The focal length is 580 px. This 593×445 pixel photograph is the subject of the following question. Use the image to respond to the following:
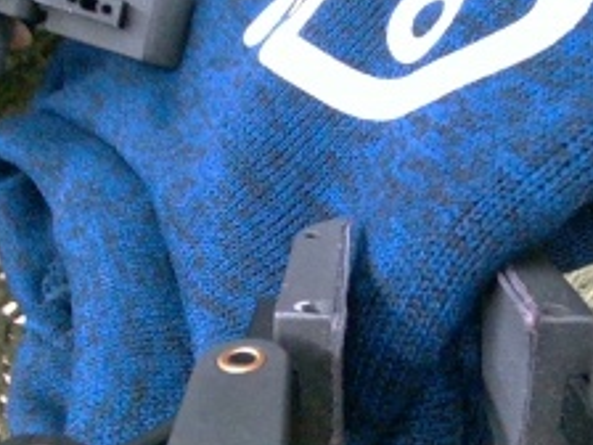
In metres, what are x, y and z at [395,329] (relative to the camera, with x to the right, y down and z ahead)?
(0.015, 0.016, 0.085)

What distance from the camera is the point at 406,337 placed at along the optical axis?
8.4 centimetres

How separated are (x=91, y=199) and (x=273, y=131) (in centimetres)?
6.3

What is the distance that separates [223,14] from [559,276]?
0.135 meters

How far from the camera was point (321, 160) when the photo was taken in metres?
0.125

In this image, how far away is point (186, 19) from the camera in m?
0.185

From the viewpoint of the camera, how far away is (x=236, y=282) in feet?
0.429

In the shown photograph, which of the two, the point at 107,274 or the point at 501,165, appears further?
the point at 107,274

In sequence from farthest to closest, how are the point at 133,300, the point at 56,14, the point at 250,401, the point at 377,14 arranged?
the point at 56,14 > the point at 133,300 > the point at 377,14 > the point at 250,401

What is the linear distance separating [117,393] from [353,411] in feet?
0.218

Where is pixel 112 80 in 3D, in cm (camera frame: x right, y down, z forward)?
(-6.0, -4.7, 19.6)

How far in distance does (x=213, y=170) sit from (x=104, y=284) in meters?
0.041

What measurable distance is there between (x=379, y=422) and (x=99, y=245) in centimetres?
10.5

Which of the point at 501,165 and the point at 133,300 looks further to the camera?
the point at 133,300

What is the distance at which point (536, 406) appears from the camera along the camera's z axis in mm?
70

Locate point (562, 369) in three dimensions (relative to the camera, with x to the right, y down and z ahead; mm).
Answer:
(33, 18, 68)

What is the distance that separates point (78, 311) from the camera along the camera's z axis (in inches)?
6.16

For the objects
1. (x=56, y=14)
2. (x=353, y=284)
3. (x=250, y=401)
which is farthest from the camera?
(x=56, y=14)

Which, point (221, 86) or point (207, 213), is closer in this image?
point (207, 213)

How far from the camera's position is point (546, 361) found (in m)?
0.068

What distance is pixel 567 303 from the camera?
2.78 inches

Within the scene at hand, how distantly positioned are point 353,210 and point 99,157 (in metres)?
0.105

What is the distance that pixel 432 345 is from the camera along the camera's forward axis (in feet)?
0.274
